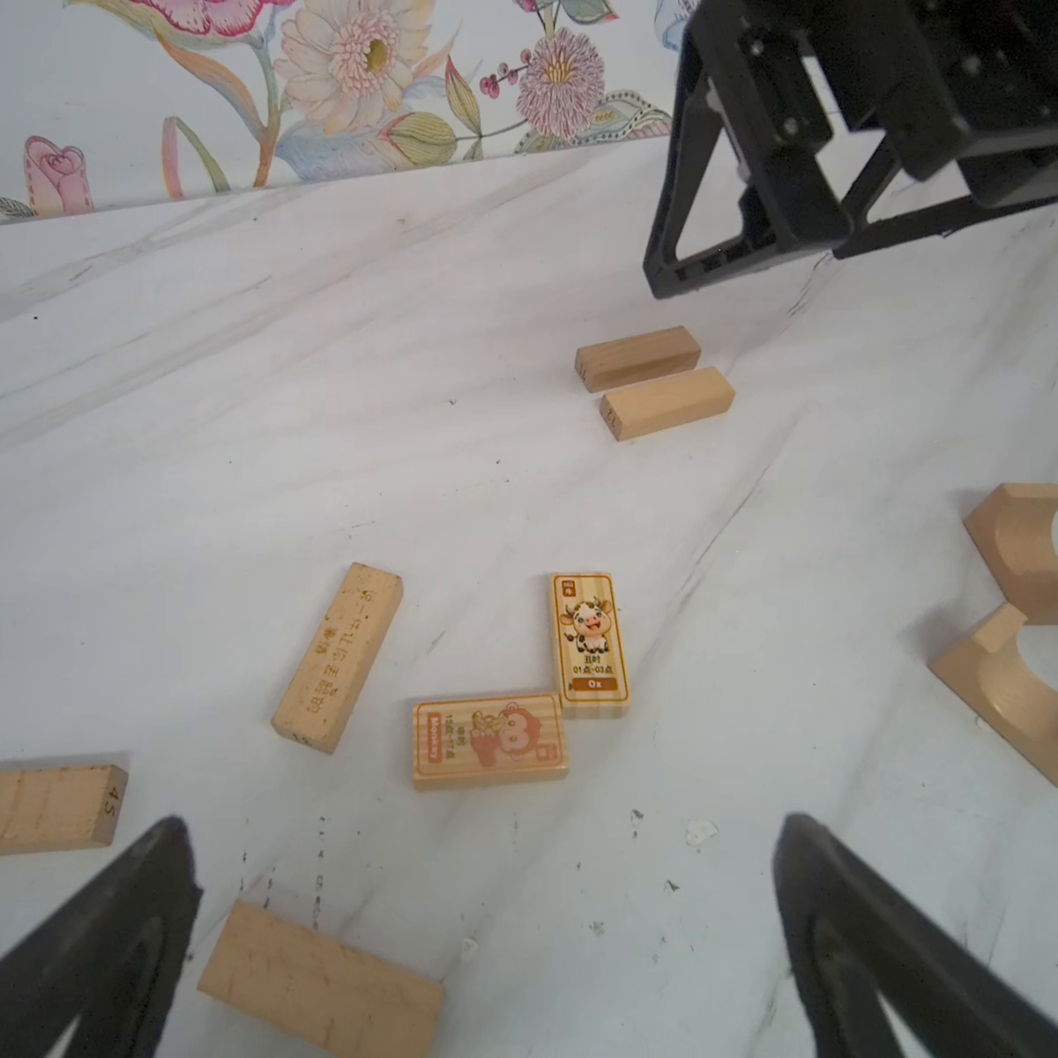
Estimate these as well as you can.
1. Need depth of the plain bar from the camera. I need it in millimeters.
189 millimeters
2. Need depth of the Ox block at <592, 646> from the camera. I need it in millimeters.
258 millimeters
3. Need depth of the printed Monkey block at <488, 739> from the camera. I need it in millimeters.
234 millimeters
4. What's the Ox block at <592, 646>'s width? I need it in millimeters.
28 millimeters
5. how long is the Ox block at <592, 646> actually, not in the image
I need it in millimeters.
57 millimeters
